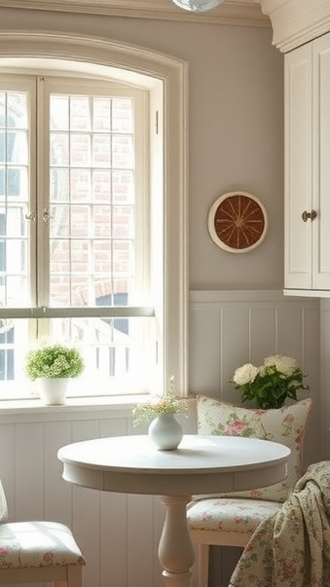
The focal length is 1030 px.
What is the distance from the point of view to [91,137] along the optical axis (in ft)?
15.1

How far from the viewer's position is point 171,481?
11.1ft

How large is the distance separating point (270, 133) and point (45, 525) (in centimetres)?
199

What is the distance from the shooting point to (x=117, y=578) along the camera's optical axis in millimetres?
4413

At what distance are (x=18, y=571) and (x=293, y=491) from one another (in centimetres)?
121

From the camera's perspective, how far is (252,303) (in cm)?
463

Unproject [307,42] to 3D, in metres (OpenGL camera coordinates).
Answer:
(0.59, 1.03, -4.27)

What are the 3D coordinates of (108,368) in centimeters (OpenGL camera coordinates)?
(-25, -34, -465)

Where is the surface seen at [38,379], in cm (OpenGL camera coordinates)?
(-53, -36, -435)

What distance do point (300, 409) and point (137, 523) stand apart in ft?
2.81

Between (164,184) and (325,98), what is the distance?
81cm

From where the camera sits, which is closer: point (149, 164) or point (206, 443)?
point (206, 443)

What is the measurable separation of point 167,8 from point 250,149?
0.71m

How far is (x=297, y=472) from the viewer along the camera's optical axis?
14.4ft

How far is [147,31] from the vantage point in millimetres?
4478

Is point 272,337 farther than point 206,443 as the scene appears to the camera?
Yes

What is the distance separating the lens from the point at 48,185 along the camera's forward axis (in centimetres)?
451

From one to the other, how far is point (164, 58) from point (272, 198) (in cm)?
78

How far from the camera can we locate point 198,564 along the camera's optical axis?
4469mm

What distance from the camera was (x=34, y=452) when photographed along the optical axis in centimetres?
430
